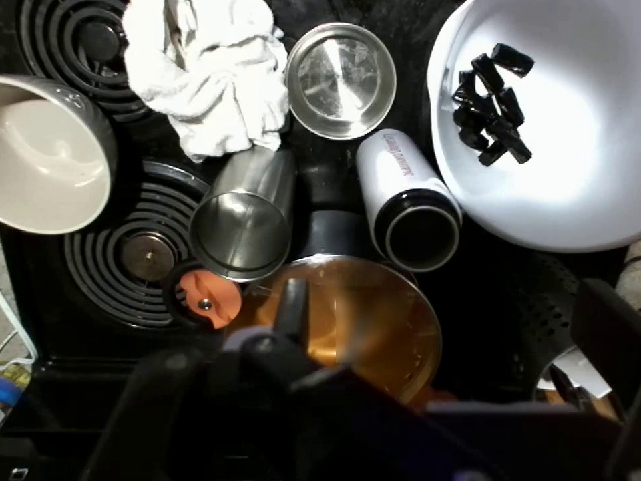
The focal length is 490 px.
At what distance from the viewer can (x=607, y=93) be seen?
0.504m

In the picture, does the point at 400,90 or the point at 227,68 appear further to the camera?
the point at 400,90

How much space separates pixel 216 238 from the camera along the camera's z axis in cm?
40.5

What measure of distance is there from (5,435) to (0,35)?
17.45 inches

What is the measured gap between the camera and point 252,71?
0.458 m

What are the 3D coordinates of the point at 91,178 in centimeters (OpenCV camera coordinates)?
(-24.6, -6.7, 54.4)

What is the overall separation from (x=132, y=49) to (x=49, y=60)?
0.142 m

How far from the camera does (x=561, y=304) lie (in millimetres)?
478

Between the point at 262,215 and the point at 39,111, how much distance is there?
0.289 meters

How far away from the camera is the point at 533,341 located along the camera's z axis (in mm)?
464

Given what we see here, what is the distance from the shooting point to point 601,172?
50.9cm

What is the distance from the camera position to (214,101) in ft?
1.469

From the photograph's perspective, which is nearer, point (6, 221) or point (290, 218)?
point (290, 218)

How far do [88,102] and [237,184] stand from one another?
205 millimetres

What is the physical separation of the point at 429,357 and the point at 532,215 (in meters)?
0.190

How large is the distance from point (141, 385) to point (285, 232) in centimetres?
30.1

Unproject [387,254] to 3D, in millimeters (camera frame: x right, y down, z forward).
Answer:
(52, 11, 374)

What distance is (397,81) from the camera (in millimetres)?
512

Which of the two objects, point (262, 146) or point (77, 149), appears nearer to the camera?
point (262, 146)

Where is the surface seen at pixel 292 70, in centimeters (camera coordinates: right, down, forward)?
(-2.8, -16.8, 48.7)

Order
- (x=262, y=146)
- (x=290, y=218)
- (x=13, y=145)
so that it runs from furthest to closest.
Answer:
(x=13, y=145), (x=262, y=146), (x=290, y=218)

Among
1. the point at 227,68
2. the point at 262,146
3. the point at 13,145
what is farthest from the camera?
the point at 13,145

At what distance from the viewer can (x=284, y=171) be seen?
465 mm
